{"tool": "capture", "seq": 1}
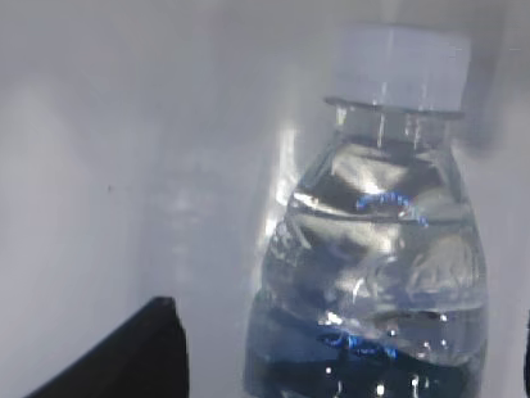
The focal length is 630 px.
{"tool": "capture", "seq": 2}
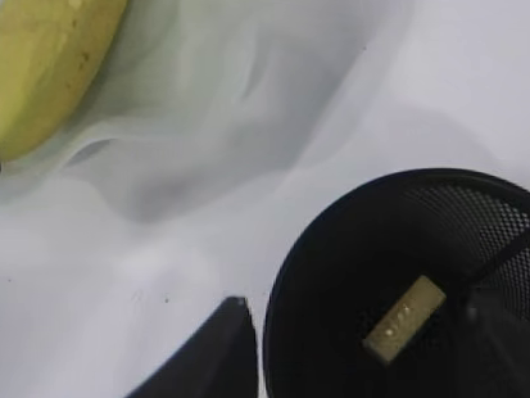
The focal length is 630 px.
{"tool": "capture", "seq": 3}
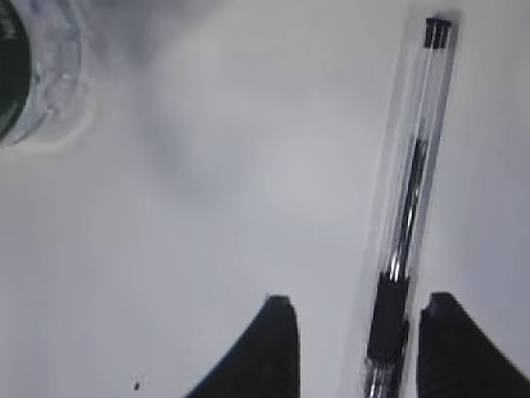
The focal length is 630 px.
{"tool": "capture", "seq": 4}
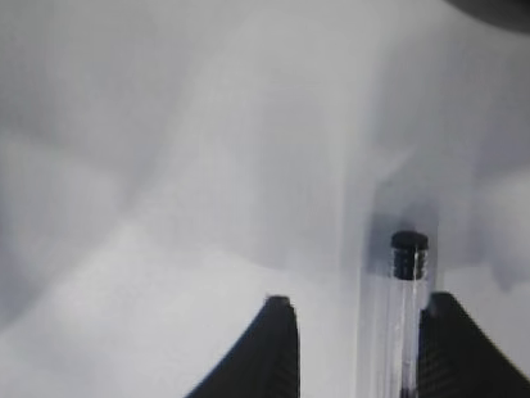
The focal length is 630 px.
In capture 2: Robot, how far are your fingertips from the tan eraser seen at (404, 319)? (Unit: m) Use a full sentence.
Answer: The tan eraser seen at (404, 319) is located 0.105 metres from the end effector's fingertips.
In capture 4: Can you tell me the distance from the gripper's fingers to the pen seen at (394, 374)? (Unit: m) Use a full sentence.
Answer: Measured at the fingertips, my distance to the pen seen at (394, 374) is 0.039 metres.
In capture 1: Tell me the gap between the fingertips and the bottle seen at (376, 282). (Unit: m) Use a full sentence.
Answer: Measured from the fingertips, the bottle seen at (376, 282) is 0.018 metres away.
